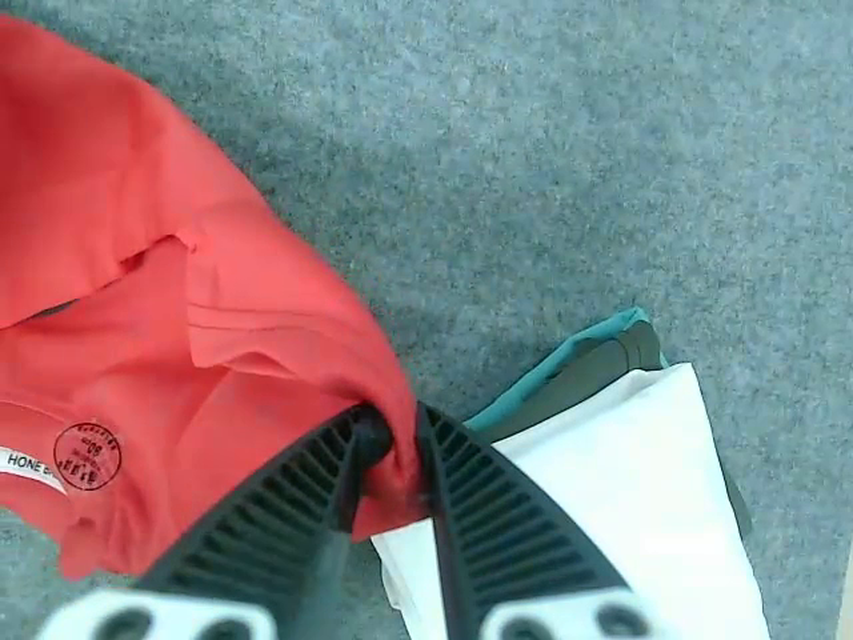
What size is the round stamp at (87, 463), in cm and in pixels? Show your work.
Physical size ~ 2.3 cm
Endpoints: (87, 423), (87, 491)
Apparent size = 491 - 423 = 68 px
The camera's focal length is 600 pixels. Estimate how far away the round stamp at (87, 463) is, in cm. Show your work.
Depth = focal length * physical size / apparent size = 600 * 2.3 / 68 = 20.3 cm
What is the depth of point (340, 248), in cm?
28.8
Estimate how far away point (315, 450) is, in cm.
11.6
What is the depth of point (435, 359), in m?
0.305
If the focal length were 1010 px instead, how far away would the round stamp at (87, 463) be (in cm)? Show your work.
Depth = focal length * physical size / apparent size = 1010 * 2.3 / 68 = 34.2 cm
